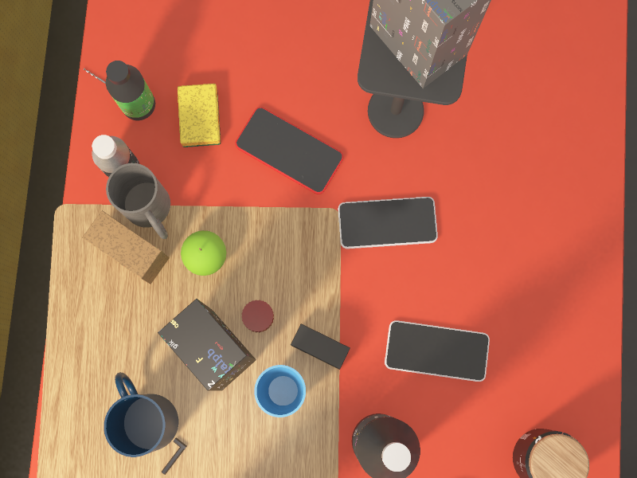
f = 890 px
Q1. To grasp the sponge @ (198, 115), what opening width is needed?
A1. about 0.2 feet

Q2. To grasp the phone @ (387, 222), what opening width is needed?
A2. about 0.2 feet

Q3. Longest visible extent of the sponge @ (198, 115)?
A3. about 0.3 feet

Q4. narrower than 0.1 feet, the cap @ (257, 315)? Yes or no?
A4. no

